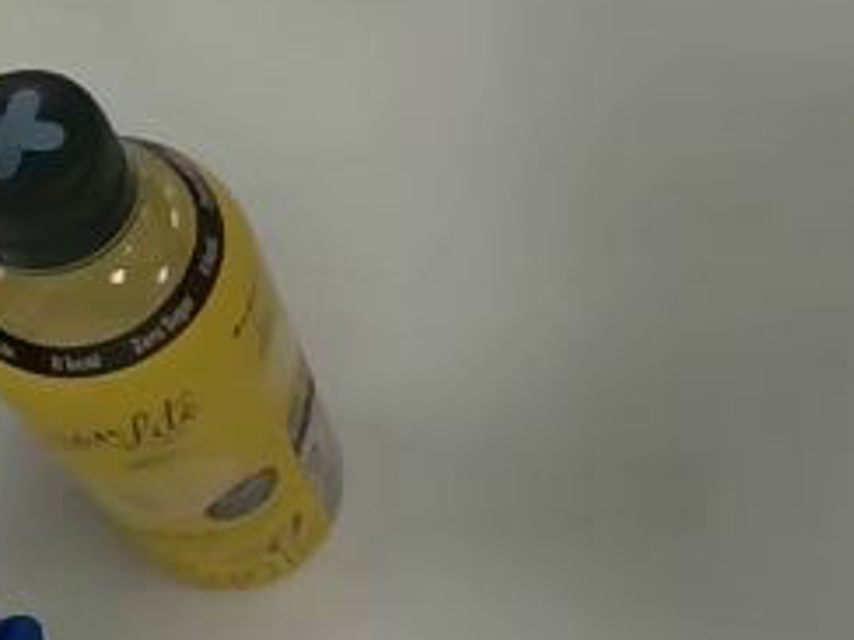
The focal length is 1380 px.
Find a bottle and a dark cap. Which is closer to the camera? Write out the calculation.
Bottle: at (131, 313), depth ≈ 26.7 cm
Dark cap: at (33, 166), depth ≈ 23.8 cm
Depths: 23.8 < 26.7
Closer: dark cap
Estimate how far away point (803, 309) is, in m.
0.455
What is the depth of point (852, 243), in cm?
46.7
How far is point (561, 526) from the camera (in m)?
0.420
